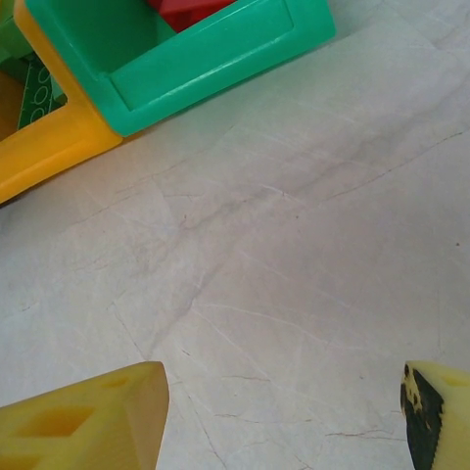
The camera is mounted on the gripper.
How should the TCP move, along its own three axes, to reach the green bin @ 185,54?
left: 4.2 cm, up: 7.0 cm and forward: 11.6 cm
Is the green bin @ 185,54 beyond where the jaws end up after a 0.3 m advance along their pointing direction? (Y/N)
N
